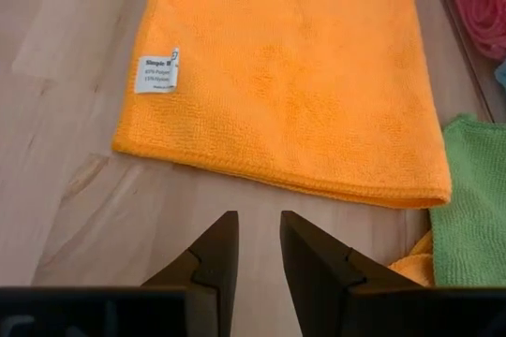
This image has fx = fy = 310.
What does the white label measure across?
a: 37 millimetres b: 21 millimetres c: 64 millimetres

b

